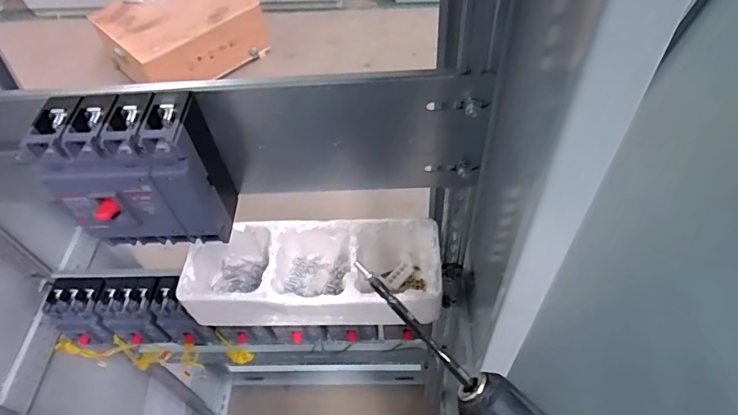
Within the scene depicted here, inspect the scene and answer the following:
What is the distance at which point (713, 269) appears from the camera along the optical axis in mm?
649

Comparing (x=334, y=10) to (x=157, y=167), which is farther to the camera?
(x=334, y=10)

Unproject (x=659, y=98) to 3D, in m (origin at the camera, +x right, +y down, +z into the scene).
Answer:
(0.451, -0.169, 0.750)

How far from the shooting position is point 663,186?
0.744 meters

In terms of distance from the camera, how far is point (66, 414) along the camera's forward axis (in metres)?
0.846

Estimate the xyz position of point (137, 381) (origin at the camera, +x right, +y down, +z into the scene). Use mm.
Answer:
(-486, 366, 1013)

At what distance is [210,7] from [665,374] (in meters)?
2.299

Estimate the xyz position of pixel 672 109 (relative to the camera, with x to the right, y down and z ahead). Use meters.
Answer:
(0.461, -0.148, 0.733)

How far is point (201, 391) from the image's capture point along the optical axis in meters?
1.415

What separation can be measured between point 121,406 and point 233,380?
556mm

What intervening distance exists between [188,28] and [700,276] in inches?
85.30

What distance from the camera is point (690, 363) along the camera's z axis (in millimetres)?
650

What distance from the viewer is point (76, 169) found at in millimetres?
447

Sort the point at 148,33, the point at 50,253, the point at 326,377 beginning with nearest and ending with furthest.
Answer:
1. the point at 50,253
2. the point at 326,377
3. the point at 148,33

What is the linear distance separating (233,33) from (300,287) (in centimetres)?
186.2

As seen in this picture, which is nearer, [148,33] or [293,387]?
[293,387]

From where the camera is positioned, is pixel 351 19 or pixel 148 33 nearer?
pixel 148 33

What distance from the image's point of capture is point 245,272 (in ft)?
2.357

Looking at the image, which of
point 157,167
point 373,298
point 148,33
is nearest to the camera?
point 157,167

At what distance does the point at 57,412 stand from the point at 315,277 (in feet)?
1.764

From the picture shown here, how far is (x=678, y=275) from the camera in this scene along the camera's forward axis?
695mm

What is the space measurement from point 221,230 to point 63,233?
1.584 ft

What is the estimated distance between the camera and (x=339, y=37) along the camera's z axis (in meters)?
2.524
